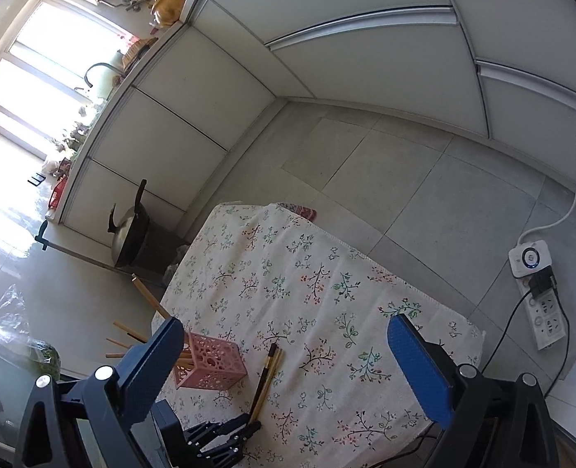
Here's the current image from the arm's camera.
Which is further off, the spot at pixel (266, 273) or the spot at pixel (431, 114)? The spot at pixel (431, 114)
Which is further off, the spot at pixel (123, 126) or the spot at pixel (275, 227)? The spot at pixel (123, 126)
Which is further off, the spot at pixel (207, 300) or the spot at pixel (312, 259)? The spot at pixel (207, 300)
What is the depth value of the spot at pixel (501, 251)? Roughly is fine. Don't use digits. Sixteen inches
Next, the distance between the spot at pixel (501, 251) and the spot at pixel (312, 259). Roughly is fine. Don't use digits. Sixteen inches
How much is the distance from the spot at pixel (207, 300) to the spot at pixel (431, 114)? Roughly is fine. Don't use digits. Twenty-eight inches
